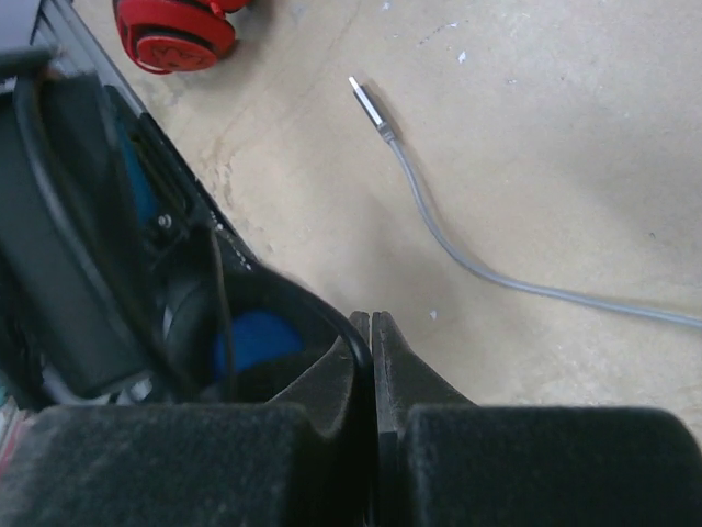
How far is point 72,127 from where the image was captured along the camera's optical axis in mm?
150

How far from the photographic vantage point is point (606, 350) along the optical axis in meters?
0.257

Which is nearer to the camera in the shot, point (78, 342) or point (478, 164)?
point (78, 342)

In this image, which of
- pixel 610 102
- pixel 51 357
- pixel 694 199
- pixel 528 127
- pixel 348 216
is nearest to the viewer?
pixel 51 357

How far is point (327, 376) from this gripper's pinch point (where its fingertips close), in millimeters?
58

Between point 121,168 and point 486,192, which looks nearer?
point 121,168

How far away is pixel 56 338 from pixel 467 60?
0.263 metres

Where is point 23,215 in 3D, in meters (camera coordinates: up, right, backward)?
(0.013, -0.092, -0.138)

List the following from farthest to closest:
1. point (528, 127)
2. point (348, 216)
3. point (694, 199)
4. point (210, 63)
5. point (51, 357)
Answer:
point (210, 63) > point (348, 216) > point (528, 127) > point (694, 199) > point (51, 357)

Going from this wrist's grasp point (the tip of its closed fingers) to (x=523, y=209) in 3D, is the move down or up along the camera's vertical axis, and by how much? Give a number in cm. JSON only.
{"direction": "up", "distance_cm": 5.0}

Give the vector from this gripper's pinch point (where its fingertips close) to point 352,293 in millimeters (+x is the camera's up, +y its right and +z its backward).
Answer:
(-5, -5, -215)

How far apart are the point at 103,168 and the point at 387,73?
23.0 cm

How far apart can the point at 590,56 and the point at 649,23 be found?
3.0 cm

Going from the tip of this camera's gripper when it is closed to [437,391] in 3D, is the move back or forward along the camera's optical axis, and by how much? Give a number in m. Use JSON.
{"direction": "back", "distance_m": 0.067}

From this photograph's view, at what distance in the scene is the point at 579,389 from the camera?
267mm

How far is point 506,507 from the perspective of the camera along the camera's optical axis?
0.029m

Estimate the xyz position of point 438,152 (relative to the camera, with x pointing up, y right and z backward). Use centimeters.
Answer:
(7.3, 5.7, -31.0)

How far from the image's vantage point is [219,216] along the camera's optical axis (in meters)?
0.459

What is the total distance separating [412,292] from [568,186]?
0.404 feet

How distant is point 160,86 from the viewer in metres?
0.495

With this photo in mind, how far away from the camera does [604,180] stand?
0.819 ft

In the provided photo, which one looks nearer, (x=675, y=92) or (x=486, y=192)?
(x=675, y=92)

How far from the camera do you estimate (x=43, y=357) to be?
5.63 inches

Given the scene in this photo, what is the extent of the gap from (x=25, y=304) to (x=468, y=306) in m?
0.238

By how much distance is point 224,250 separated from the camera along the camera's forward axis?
0.449 meters

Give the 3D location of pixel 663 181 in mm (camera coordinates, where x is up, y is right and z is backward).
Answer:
(42, 159, -233)

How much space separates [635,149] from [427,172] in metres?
0.124
